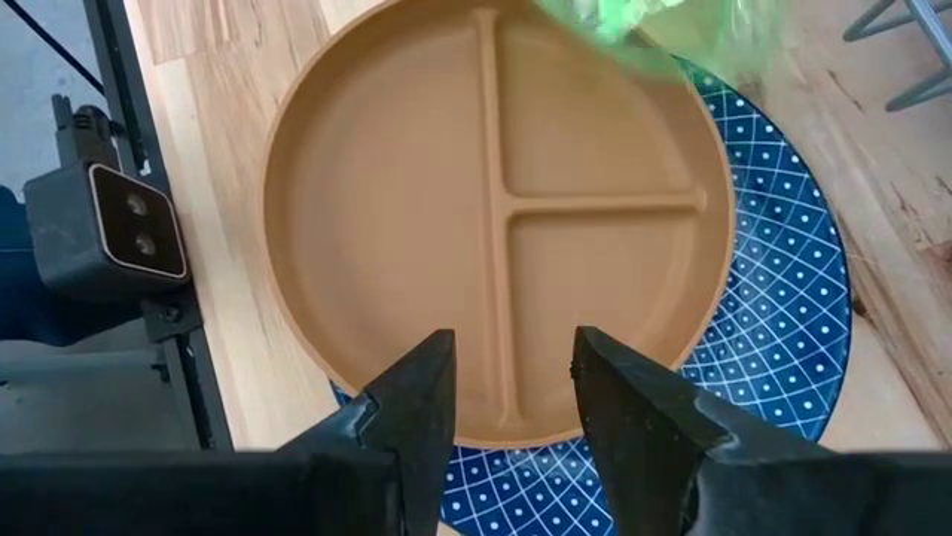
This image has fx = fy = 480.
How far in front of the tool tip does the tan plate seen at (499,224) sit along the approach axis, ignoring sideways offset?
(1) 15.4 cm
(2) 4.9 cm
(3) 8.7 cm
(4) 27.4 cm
3

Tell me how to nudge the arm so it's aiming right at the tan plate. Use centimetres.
0.2 cm left, 0.4 cm up

